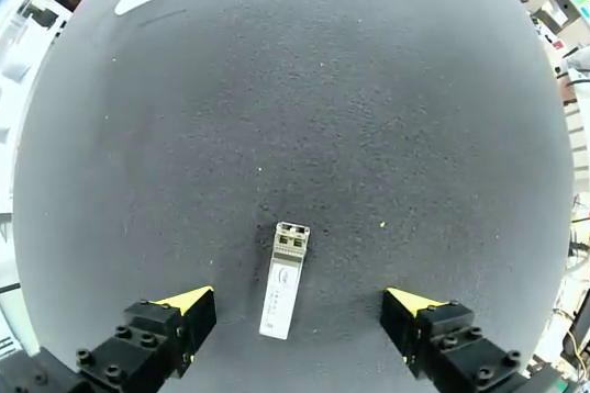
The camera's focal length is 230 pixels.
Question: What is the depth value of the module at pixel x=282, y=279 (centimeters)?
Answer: It's about 10 cm away.

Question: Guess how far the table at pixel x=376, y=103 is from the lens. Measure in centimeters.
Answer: Close to 10 cm.

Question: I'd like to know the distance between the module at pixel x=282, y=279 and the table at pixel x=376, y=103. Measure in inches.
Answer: That's roughly 4 in.

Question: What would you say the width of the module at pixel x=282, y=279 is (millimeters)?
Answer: About 14 mm.

